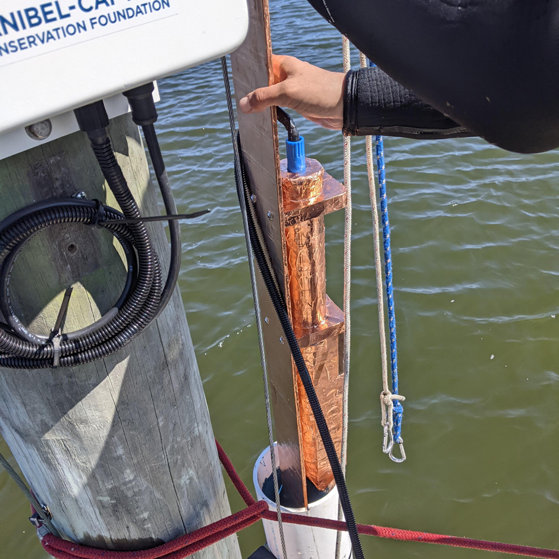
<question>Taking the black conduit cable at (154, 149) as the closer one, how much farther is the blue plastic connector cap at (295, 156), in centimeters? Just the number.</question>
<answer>27.0</answer>
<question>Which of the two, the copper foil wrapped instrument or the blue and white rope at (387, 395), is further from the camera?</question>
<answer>blue and white rope</answer>
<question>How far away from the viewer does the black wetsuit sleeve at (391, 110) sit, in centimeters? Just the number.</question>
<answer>98.0</answer>
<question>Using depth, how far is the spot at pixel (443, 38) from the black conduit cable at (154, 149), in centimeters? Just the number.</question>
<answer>31.6</answer>
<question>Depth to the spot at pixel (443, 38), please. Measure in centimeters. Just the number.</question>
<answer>78.1</answer>
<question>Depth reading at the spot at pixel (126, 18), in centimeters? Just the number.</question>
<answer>73.7</answer>
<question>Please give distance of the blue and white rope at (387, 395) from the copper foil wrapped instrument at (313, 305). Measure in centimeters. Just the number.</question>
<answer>33.8</answer>
